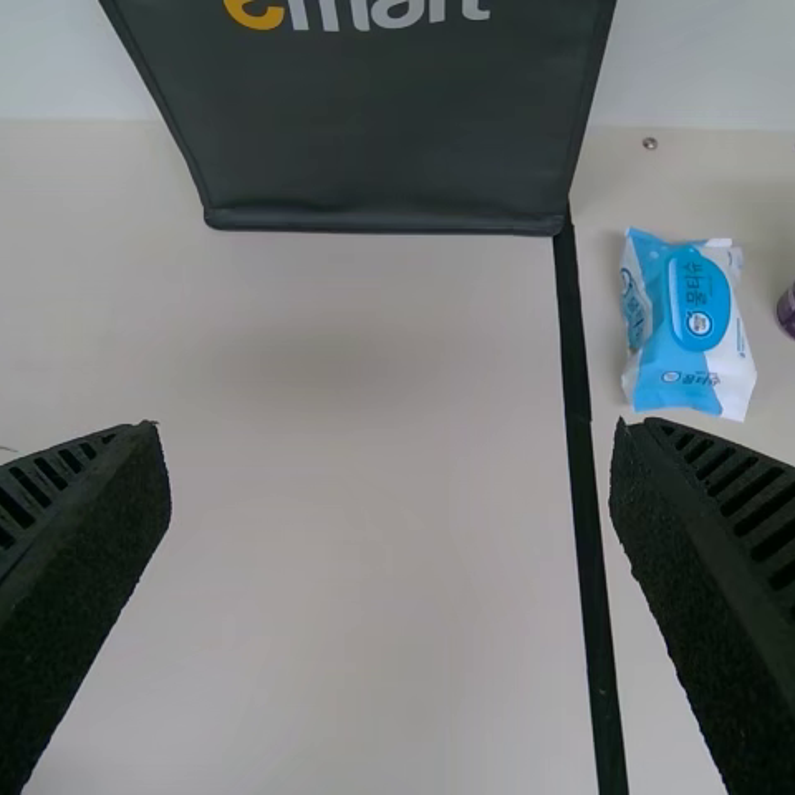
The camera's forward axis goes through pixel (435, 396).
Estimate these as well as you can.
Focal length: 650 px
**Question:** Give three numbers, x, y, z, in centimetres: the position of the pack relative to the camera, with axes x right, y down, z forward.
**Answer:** (17.0, -3.0, 43.4)

